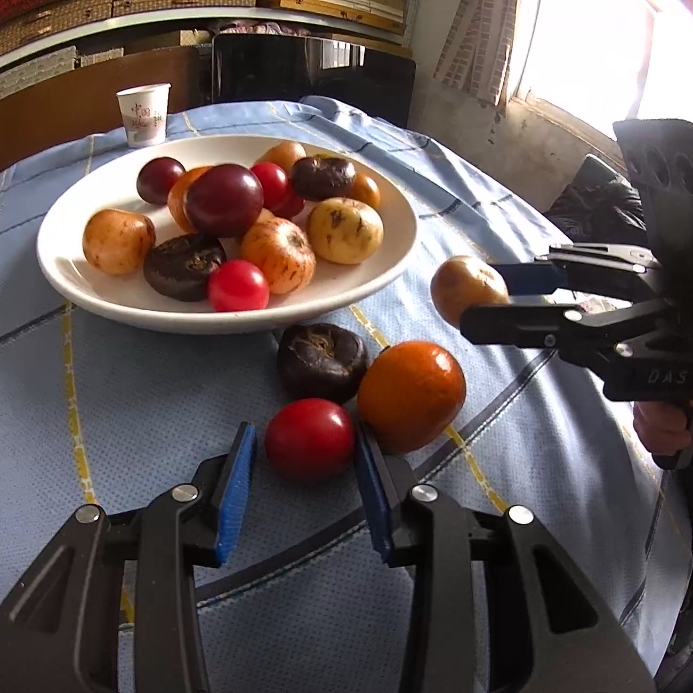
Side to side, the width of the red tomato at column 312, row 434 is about 3.1 centimeters.
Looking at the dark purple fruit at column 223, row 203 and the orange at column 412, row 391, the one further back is the dark purple fruit.
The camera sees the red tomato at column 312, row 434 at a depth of 10.6 centimeters.
